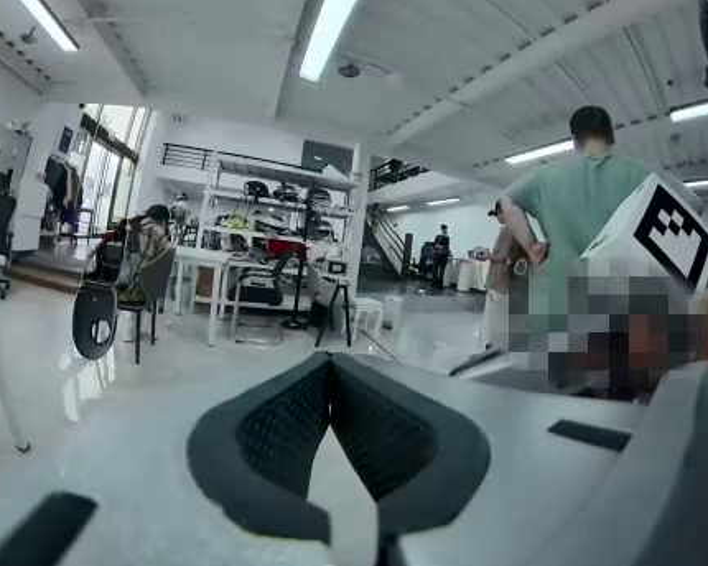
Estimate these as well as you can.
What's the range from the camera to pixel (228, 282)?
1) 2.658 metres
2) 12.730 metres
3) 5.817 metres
1
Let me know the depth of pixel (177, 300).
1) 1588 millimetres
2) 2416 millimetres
2
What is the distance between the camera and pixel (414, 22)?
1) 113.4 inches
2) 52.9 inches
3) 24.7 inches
2
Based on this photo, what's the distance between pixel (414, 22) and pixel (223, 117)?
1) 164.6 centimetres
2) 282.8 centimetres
2
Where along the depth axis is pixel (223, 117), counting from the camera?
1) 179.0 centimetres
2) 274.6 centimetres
2
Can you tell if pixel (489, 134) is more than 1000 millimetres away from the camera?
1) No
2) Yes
2
